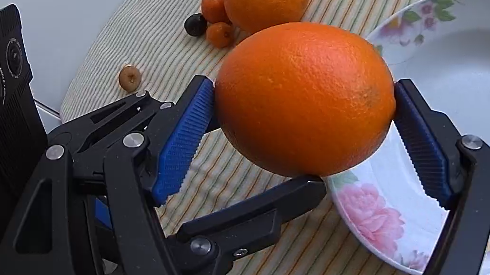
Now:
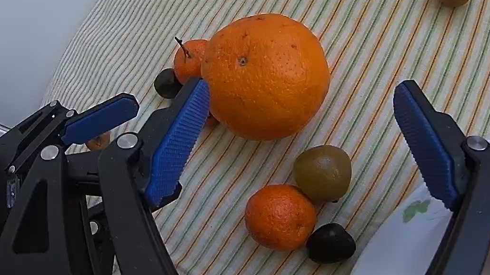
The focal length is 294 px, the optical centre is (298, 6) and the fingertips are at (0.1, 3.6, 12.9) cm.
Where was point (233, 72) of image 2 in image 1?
out of view
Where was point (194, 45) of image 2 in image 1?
out of view
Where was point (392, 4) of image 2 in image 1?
out of view
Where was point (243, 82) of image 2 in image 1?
out of view
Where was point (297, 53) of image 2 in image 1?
out of view
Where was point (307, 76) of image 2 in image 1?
out of view
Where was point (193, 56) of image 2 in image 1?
out of view
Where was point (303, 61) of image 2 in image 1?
out of view
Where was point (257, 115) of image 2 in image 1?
[261, 2]
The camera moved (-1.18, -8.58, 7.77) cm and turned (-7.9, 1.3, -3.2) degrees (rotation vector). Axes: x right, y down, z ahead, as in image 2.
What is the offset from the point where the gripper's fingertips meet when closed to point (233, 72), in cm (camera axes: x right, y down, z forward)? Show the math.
Match in image 1: out of view, so can't triangulate
Depth by eye ≈ 13.9 cm
Right of the camera = (x − centre x) × depth ÷ focal length = (233 − 298) × 13.9 ÷ 294 = -3.1 cm
Down from the camera = (y − centre y) × depth ÷ focal length = (72 − 6) × 13.9 ÷ 294 = 3.1 cm
Offset = (right, down, depth) − fingertips = (-3.1, 3.1, 13.9) − (0.1, 3.6, 12.9) = (-3.2, -0.5, 1.0) cm
Is that point where the fingertips would close? maybe
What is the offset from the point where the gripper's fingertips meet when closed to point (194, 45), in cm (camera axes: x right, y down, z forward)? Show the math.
Match in image 1: out of view, so can't triangulate
Depth by eye ≈ 19.3 cm
Right of the camera ≈ -7.2 cm
Down from the camera ≈ 2.7 cm
Offset = (right, down, depth) − fingertips = (-7.2, 2.7, 19.3) − (0.1, 3.6, 12.9) = (-7.3, -0.9, 6.4) cm
Is that point where the fingertips would close? no
